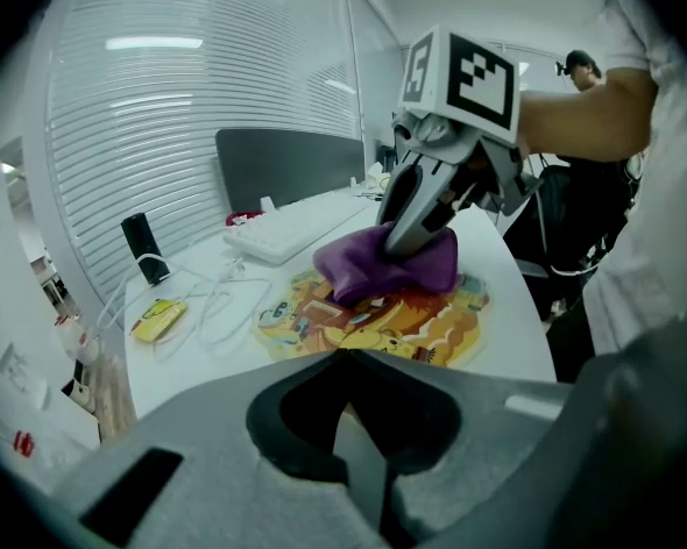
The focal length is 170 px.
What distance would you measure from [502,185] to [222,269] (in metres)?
0.337

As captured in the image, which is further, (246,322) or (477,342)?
(246,322)

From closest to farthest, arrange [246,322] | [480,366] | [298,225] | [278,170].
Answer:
[480,366] < [246,322] < [298,225] < [278,170]

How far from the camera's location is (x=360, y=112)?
2.630ft

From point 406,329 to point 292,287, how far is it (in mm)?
124

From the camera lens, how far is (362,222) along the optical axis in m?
0.363

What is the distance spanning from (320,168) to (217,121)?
1.311 ft

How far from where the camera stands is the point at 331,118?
0.644 meters

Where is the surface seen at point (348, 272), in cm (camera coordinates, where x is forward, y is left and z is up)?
(14.5, -0.4, 0.1)

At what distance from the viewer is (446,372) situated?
6.5 cm

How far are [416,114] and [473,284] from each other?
172 millimetres

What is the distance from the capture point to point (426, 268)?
16.2 cm

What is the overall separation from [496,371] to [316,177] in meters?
0.718

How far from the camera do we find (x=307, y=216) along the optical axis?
32.0cm

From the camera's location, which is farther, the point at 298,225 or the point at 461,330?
the point at 298,225

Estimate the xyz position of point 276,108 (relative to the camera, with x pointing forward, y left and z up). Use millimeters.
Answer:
(426, 227, 548)

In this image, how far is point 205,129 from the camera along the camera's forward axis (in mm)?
293

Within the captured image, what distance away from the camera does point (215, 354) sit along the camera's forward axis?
0.122m

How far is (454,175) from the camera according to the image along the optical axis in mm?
101

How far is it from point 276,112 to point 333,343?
2.293 ft

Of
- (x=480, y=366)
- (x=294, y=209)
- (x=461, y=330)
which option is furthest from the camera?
(x=294, y=209)

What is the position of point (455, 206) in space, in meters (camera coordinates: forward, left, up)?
(0.118, -0.088, 0.053)

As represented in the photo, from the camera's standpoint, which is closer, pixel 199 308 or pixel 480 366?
pixel 480 366
